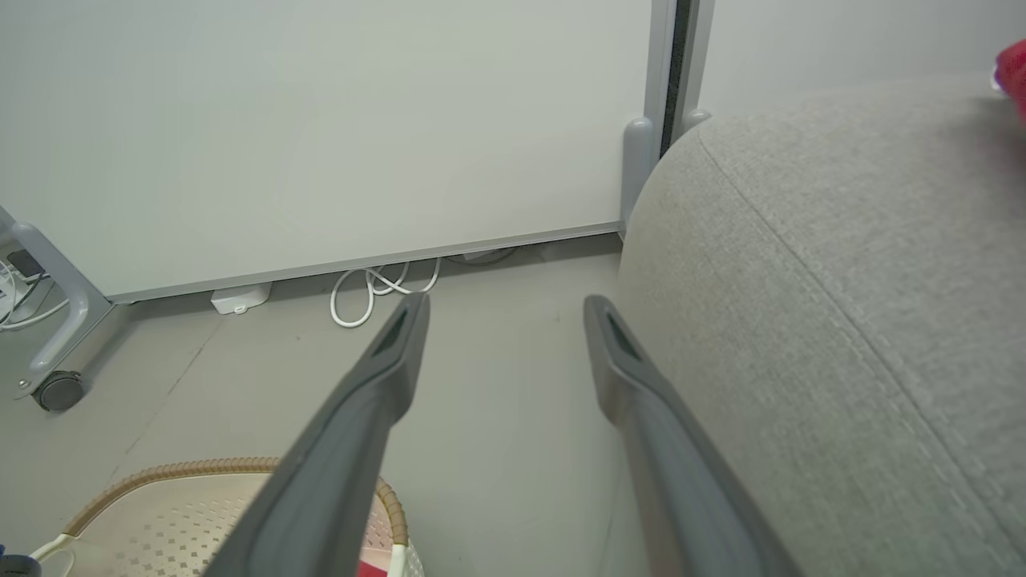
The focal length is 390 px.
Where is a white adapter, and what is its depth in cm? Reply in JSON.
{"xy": [240, 299], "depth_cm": 70.9}
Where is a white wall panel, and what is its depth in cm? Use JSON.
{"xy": [321, 120], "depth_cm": 50.5}
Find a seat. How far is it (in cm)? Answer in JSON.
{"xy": [841, 281], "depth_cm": 14.1}
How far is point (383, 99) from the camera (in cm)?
49.4
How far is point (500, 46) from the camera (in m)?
0.46
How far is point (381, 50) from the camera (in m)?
0.46
